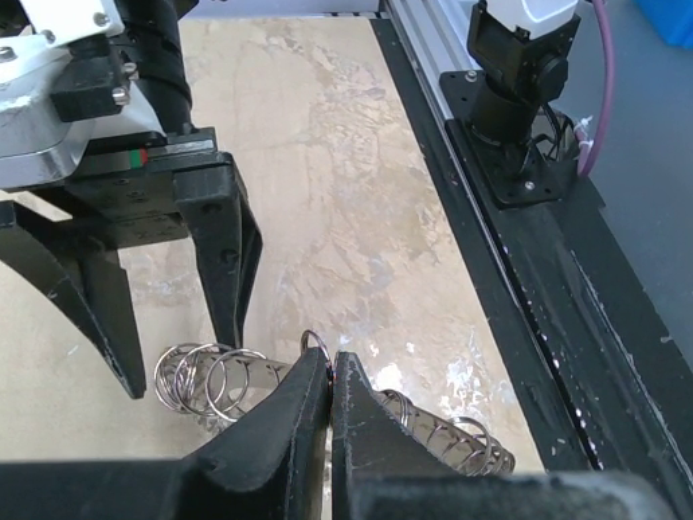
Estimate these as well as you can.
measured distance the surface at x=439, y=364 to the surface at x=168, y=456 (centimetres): 20.8
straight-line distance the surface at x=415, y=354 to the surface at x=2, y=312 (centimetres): 31.8
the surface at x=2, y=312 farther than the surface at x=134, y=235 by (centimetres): 14.4
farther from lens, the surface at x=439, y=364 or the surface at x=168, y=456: surface at x=439, y=364
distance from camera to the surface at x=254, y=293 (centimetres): 42.9
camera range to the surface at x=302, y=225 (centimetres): 47.4
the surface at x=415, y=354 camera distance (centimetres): 41.1
